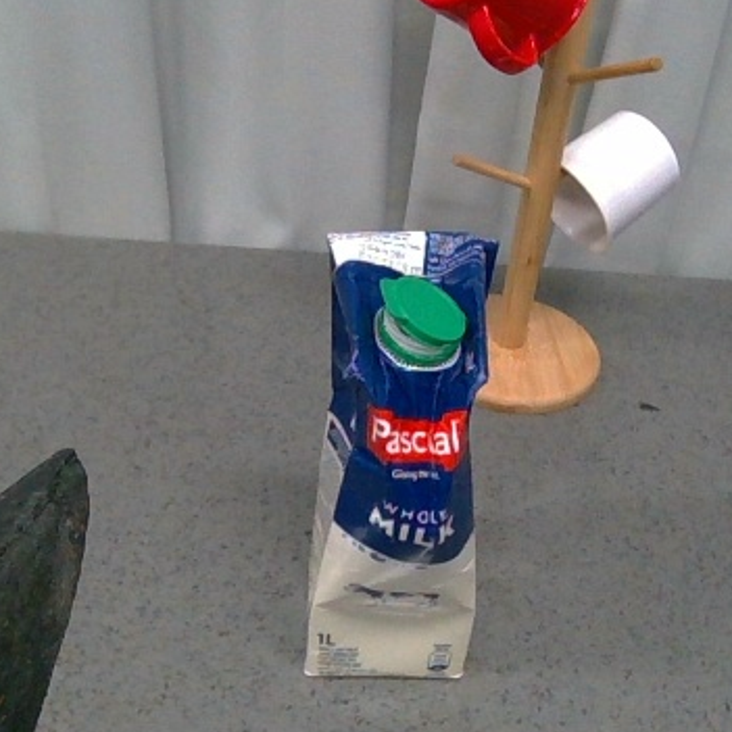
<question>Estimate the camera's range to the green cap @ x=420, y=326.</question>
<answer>11.3 inches</answer>
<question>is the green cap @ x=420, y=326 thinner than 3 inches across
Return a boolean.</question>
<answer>True</answer>
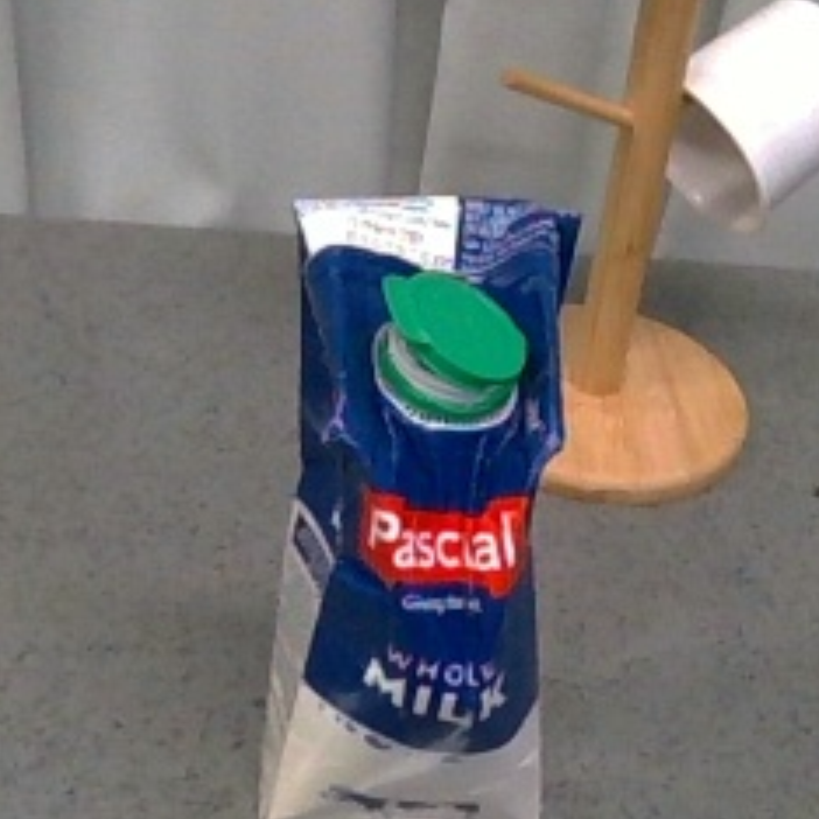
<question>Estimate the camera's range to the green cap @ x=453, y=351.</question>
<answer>11.2 inches</answer>
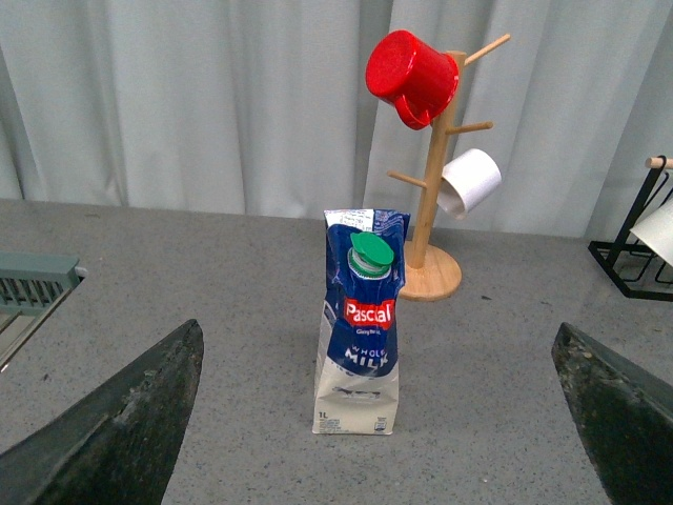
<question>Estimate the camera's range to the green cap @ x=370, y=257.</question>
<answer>11.3 inches</answer>
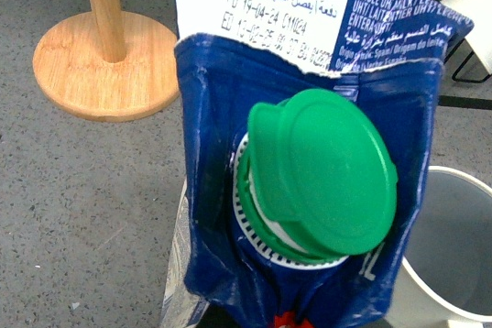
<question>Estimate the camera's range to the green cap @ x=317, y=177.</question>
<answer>2.3 inches</answer>
